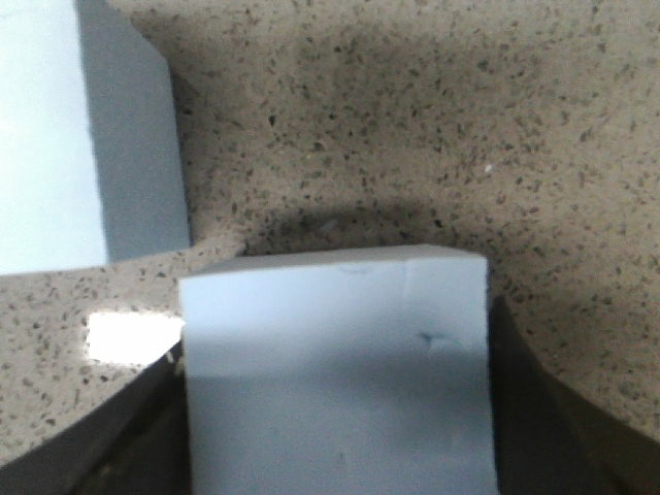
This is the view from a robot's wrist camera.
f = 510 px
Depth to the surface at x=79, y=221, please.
About 100 millimetres from the camera.
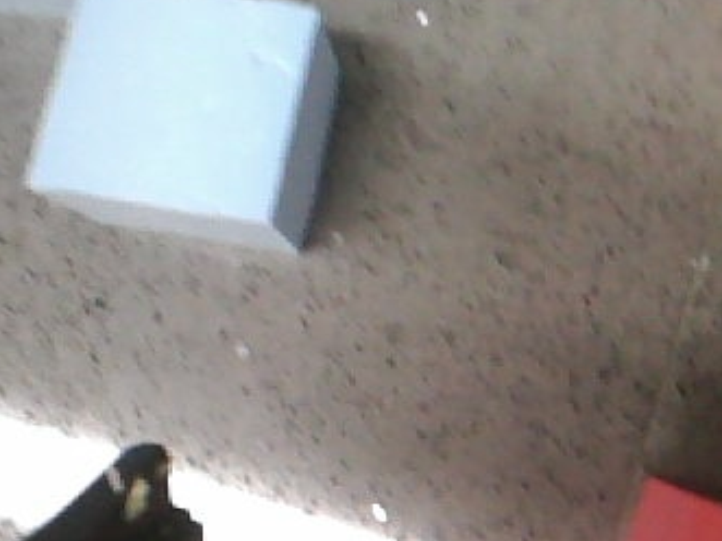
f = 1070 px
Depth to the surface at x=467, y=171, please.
About 322 millimetres from the camera.
